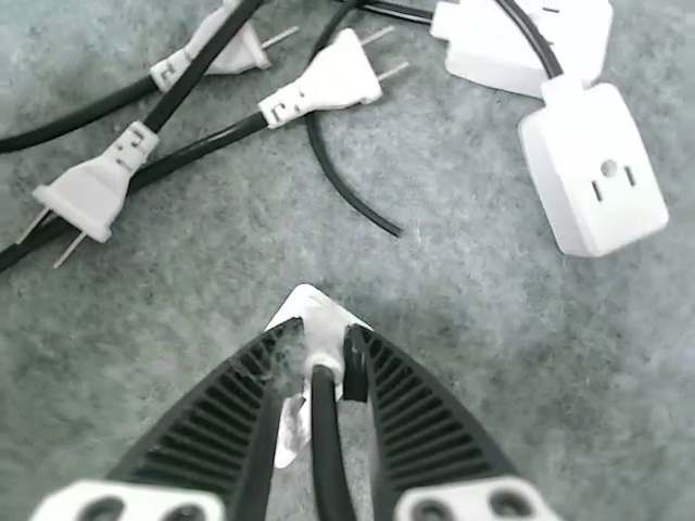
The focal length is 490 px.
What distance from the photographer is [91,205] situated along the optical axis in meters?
0.153

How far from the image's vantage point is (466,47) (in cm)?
16.9

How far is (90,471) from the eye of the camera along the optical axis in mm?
156

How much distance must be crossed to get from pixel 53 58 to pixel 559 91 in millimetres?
180

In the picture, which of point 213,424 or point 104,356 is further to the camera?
point 104,356

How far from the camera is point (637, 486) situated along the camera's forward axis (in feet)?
0.532

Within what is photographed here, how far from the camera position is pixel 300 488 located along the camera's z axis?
0.520ft

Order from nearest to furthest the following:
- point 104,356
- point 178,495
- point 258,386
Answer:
point 178,495, point 258,386, point 104,356

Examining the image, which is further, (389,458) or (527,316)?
(527,316)

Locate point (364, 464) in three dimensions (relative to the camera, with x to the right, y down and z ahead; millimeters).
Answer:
(7, 67, 159)

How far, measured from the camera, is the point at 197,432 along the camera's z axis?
0.089 metres

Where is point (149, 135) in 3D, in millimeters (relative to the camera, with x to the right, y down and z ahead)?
(-64, -40, 165)

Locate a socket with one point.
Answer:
(591, 178)

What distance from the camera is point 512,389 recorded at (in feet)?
0.542

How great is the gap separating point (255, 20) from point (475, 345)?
0.142m

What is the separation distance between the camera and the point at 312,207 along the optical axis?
0.172 meters

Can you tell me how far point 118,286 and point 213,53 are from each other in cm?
8.4

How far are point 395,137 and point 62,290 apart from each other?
126 mm
